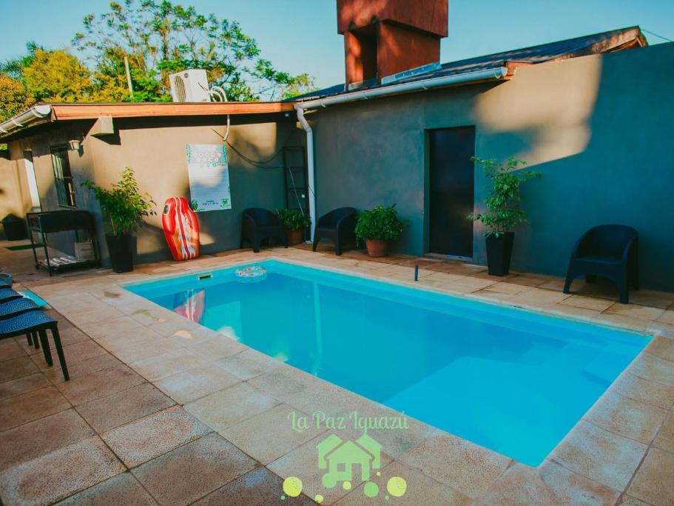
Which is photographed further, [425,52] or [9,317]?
[425,52]

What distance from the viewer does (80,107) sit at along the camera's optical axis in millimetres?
6433

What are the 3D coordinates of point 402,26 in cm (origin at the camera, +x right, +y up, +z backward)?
(136, 466, -896)

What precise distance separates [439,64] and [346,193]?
10.1 feet

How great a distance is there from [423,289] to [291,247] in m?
3.93

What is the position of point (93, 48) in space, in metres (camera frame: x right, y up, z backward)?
(-12.46, 10.47, -22.79)

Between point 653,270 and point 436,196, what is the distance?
339 centimetres

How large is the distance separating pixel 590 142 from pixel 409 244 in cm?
332

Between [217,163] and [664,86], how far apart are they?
7071 mm

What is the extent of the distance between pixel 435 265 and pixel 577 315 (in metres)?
2.71

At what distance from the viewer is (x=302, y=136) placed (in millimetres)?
9564

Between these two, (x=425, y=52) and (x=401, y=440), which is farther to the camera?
(x=425, y=52)

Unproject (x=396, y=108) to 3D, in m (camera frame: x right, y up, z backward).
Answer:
(1.04, 2.52, -7.62)

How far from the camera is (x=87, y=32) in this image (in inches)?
892

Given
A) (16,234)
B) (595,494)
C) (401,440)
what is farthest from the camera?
(16,234)

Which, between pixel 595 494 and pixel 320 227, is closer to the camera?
pixel 595 494

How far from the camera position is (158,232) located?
312 inches

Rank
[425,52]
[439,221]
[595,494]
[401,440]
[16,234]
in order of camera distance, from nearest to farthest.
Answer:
1. [595,494]
2. [401,440]
3. [439,221]
4. [425,52]
5. [16,234]

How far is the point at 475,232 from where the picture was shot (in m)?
6.94

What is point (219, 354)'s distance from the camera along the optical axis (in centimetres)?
390

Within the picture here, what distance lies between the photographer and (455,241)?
24.5 ft

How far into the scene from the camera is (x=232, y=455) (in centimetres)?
245

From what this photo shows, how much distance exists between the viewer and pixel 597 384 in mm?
3559
